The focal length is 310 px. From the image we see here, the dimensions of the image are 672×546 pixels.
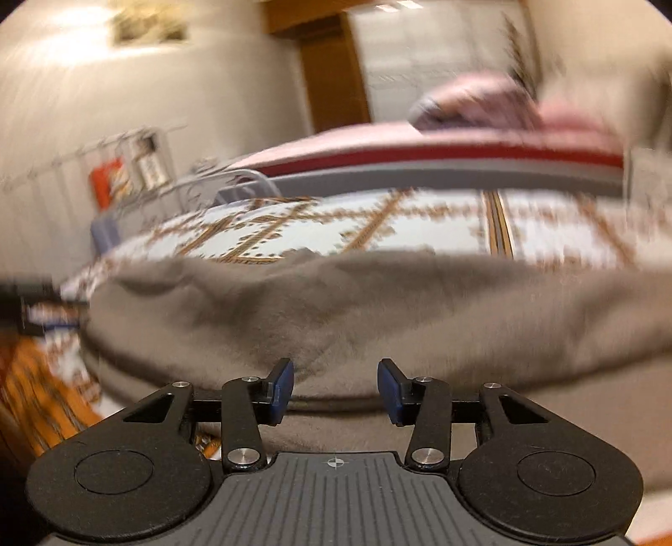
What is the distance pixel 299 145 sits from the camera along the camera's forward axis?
4.960ft

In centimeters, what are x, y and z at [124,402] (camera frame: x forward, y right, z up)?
(20.3, -17.2, -9.1)

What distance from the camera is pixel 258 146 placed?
338.2cm

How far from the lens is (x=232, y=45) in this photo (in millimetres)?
2738

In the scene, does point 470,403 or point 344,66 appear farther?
point 344,66

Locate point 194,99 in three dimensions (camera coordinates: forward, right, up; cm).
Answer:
(248.1, -138.9, 191.1)

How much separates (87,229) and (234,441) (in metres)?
2.51

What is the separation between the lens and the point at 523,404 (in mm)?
73

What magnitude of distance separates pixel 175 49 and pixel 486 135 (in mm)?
3034

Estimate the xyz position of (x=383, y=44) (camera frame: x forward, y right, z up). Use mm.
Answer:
(2873, 604, 2967)

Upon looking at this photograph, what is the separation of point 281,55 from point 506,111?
12.847ft

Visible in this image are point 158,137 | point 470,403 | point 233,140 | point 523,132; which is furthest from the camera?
point 233,140

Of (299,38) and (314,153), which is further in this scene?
(299,38)

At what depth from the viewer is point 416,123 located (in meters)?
1.15

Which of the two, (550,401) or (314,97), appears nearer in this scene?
(550,401)

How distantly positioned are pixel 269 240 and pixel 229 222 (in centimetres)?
22.0

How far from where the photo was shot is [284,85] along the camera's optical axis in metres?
3.65

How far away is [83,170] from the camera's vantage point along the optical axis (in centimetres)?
165.7

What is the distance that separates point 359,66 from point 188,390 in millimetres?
4191

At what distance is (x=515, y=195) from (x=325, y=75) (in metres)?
4.22

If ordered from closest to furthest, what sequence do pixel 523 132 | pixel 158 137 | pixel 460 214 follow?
pixel 460 214 → pixel 523 132 → pixel 158 137

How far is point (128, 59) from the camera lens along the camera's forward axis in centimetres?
171.7

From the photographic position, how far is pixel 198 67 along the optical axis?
2413mm
